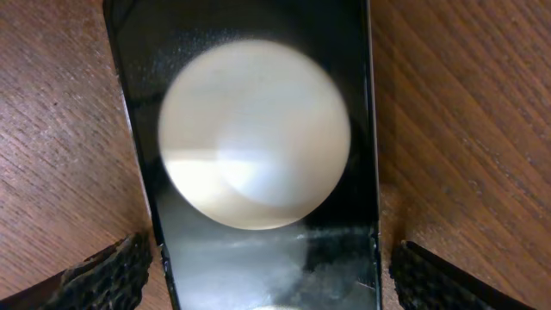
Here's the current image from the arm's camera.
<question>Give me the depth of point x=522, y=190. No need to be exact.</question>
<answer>0.10 meters</answer>
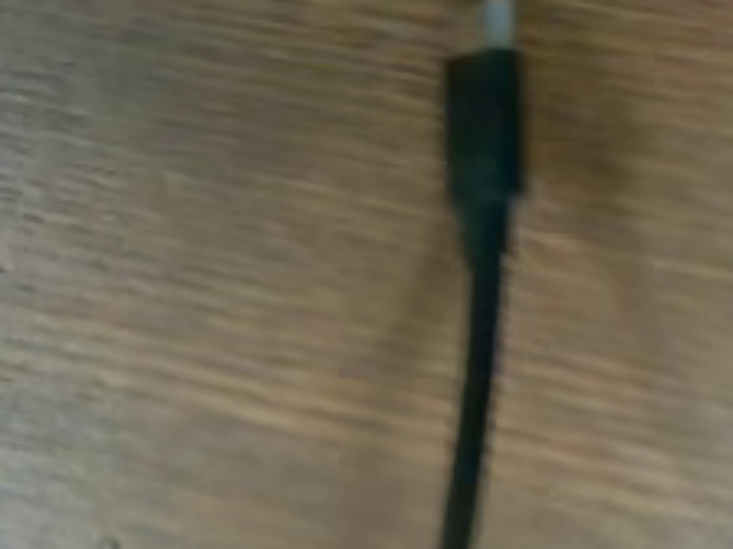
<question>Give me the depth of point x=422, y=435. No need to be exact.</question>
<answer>0.15 meters</answer>
